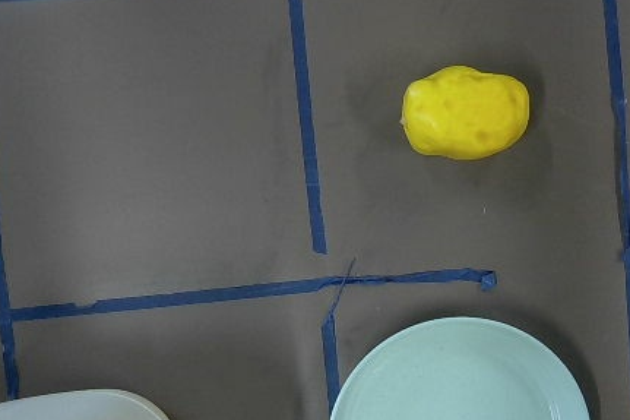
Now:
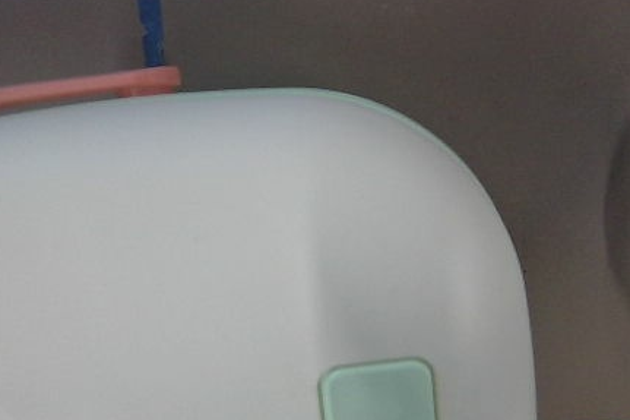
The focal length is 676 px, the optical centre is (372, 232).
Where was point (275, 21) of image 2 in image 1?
[82, 339]
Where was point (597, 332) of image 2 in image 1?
out of view
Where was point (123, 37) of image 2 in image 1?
out of view
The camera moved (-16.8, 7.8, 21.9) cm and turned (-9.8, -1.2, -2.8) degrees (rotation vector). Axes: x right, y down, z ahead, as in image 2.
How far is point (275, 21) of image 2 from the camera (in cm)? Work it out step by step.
In image 1: (82, 339)
Lens distortion: small
With the camera's turn undone = (82, 339) rotated by (9.8, 1.2, 2.8) degrees = (100, 208)
Disparity in y = 208 - 21 = 187 px
Pixels from centre = 208 - 232 = -24 px
Depth = (focal length · move down - pixels from centre · move ahead) / disparity = (676 · 7.8 - (-24) · 21.9) / 187 = (5272.8 - (-525.6)) / 187 = 5798.4 / 187 = 31.0 cm
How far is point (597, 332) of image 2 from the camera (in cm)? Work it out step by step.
In image 1: out of view, so can't triangulate
Depth ≈ 34.2 cm
